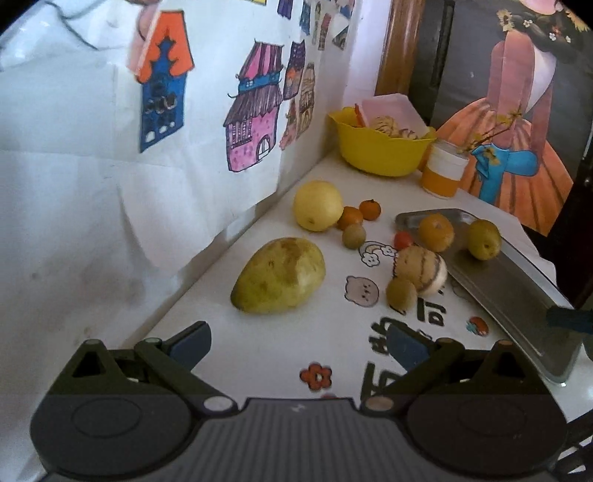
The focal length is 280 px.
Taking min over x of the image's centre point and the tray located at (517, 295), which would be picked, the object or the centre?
the centre

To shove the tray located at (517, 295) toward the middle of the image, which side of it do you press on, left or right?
right

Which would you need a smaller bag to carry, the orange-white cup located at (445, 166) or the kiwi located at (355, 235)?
the kiwi

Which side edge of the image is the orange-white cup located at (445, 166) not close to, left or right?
left

